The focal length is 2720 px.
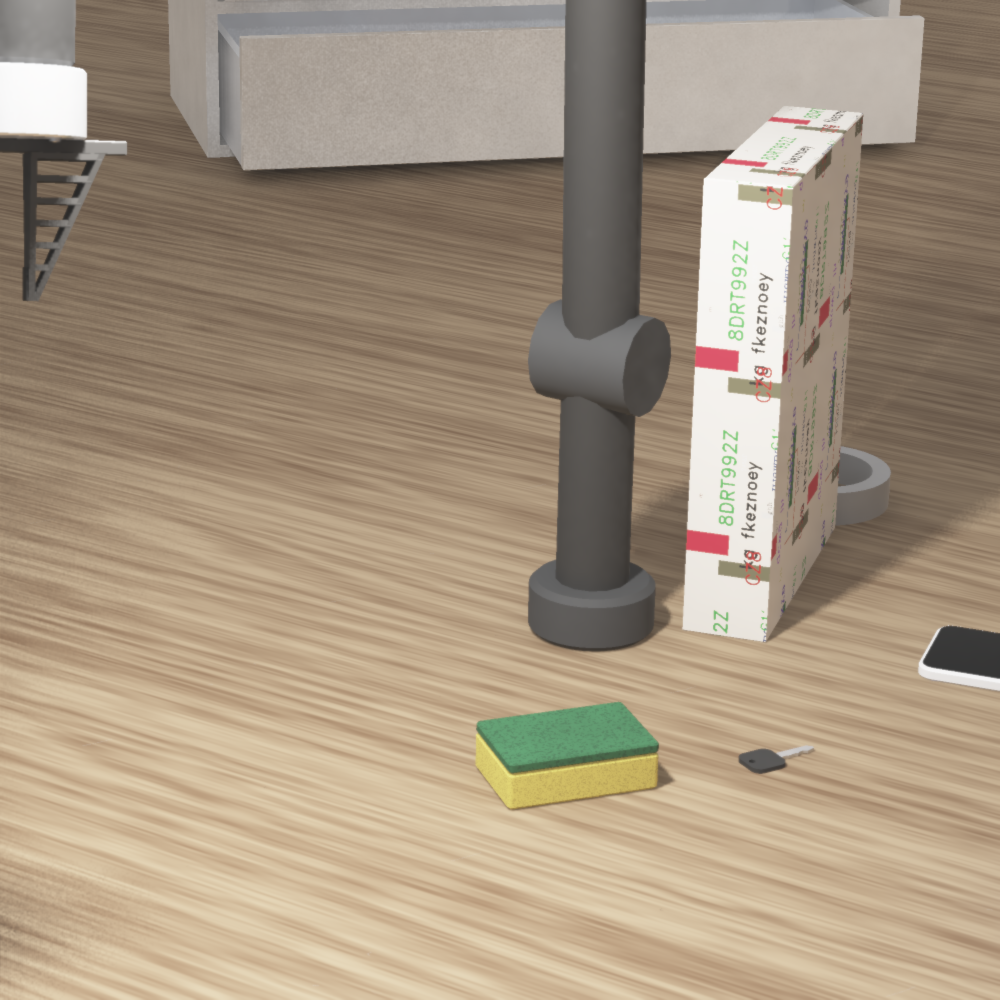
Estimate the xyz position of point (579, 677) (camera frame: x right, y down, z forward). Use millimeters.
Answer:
(48, 108, 1648)

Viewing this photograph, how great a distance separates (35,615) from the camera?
1719 millimetres

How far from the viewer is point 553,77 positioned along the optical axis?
277.1cm

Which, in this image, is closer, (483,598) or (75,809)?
(75,809)

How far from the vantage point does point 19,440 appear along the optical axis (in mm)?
2019

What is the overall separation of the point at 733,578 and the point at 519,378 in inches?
20.56

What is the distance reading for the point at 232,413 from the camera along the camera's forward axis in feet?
6.84

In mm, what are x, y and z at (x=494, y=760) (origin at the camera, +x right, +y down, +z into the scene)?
(-3, 144, 1497)

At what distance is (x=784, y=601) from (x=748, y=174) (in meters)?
0.29

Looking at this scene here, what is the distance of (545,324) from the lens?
1.64 m

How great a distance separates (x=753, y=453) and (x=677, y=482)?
1.001 feet

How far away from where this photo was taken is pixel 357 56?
2.71 metres

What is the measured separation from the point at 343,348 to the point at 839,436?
0.54 m

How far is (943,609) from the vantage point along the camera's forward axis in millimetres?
1756

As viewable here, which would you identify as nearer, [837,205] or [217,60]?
[837,205]

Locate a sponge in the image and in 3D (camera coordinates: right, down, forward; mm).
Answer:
(566, 755), at (36, 140, 1485)

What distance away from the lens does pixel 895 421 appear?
82.57 inches

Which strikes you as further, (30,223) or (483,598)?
(483,598)
